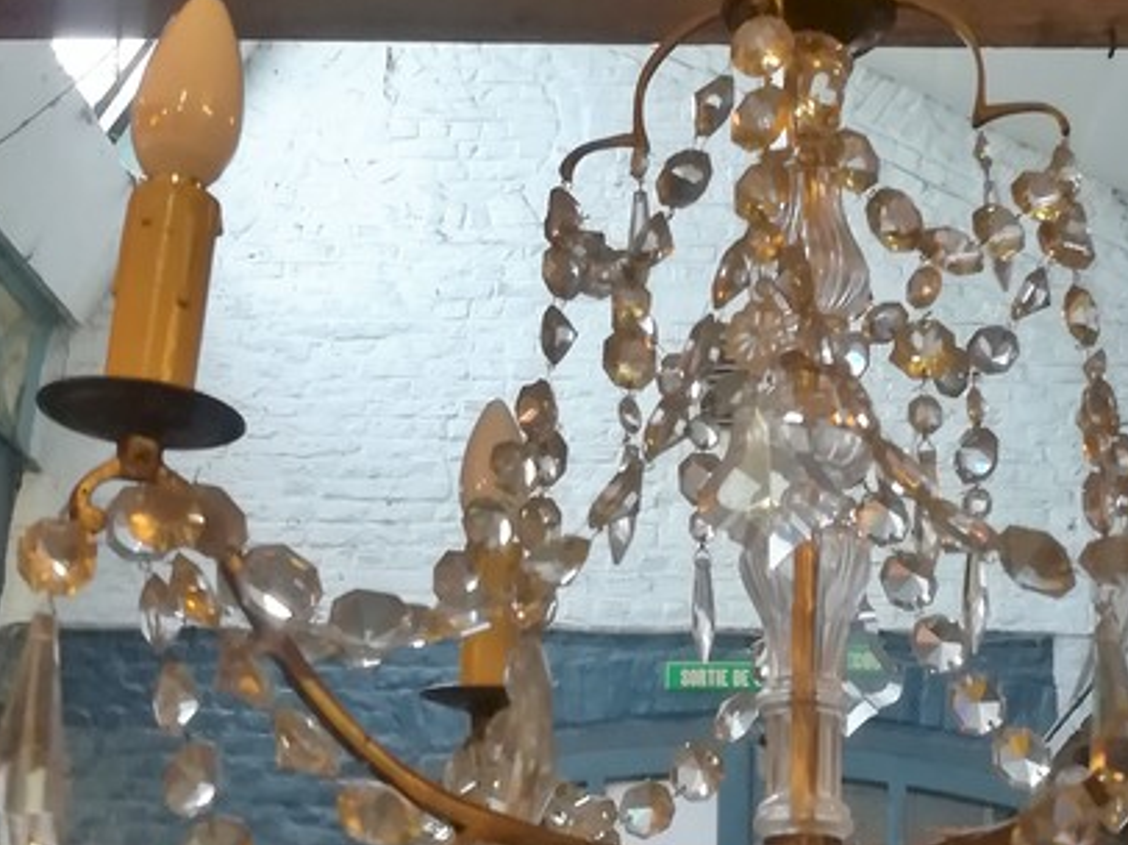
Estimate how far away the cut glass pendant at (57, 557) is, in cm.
46.8
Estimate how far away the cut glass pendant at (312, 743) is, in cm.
46.6
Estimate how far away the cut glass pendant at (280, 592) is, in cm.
46.7
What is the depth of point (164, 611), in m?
0.512
